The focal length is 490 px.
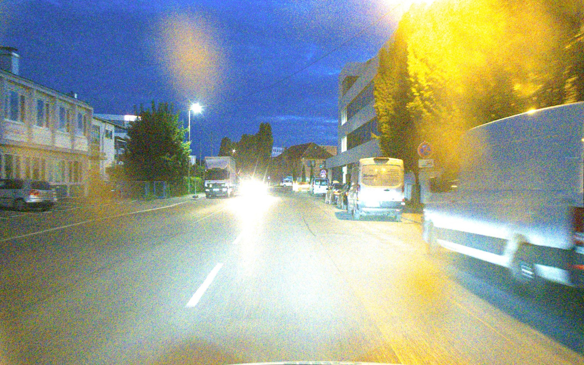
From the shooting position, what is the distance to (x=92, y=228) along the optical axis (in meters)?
16.4

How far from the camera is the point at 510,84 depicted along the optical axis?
14039 mm

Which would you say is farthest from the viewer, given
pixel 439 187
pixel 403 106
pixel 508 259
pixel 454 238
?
pixel 403 106

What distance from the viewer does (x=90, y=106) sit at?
122 feet

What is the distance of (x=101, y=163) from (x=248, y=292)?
57816 mm

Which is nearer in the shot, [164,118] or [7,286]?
[7,286]

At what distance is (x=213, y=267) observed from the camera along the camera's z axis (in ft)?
28.4

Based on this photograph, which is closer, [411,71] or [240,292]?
[240,292]

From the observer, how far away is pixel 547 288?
21.7 ft

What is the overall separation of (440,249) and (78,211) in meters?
19.3

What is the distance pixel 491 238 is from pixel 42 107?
112ft

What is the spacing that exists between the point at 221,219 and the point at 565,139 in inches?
590

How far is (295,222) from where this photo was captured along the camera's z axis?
18380 mm

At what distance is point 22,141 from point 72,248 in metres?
19.9

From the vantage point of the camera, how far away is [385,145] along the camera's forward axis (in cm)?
2961

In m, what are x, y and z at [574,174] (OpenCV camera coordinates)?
(3.39, -0.06, 5.98)

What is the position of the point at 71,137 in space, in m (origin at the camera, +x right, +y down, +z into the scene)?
(-15.95, -2.80, 34.74)

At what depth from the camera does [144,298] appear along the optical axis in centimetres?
637

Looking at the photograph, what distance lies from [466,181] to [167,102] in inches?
1784

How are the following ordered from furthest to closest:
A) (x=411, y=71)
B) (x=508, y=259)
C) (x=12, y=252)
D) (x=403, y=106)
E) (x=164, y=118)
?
(x=164, y=118) > (x=403, y=106) > (x=411, y=71) > (x=12, y=252) > (x=508, y=259)

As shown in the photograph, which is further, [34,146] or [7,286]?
[34,146]

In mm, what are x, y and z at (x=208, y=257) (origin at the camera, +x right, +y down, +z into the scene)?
(-1773, 1478, 9816)

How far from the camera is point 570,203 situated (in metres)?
5.99
